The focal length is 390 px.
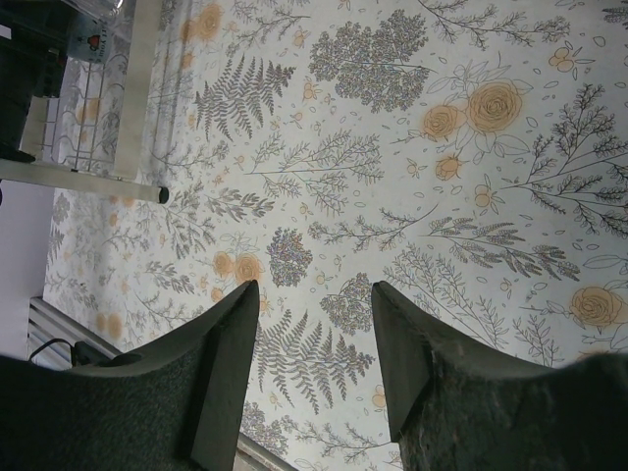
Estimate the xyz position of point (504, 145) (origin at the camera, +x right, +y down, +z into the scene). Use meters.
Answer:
(0.141, -0.071, 0.288)

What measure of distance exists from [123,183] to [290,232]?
0.22 metres

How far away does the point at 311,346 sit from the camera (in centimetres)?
38.1

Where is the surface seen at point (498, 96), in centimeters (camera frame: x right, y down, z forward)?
(13.8, -10.9, 29.0)

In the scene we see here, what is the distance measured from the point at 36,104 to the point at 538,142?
0.69 metres

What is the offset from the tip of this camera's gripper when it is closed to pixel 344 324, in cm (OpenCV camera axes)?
(2.6, 6.0, 21.1)

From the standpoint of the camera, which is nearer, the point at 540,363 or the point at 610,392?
the point at 610,392

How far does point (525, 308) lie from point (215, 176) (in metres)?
0.35

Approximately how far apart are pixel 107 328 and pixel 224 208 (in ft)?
1.01

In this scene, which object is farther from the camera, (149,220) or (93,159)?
(93,159)

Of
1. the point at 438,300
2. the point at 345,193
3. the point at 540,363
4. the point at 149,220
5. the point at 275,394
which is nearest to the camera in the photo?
the point at 540,363

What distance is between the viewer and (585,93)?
260mm

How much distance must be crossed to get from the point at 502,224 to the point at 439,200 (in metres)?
0.05

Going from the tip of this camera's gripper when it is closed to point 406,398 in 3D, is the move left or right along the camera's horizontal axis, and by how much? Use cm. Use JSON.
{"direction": "right", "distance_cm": 2.2}

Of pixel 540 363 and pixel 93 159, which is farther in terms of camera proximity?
pixel 93 159

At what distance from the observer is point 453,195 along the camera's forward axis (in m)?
0.31

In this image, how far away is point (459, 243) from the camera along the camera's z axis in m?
0.30

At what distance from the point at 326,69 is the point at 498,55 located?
158 millimetres

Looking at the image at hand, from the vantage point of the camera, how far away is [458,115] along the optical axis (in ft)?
1.01

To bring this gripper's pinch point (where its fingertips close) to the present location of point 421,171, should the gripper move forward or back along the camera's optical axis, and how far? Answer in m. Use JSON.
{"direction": "forward", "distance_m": 0.174}

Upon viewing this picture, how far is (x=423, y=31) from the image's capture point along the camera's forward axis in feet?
1.06

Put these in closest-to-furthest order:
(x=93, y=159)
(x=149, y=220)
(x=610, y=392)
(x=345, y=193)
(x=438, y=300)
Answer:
(x=610, y=392), (x=438, y=300), (x=345, y=193), (x=149, y=220), (x=93, y=159)

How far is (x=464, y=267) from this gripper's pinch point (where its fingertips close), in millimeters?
193

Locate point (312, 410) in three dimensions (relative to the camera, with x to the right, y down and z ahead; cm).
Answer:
(-0.5, 16.9, 37.9)

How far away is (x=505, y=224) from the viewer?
28.6 centimetres

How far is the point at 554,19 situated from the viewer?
10.67 inches

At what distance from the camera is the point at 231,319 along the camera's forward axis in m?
0.10
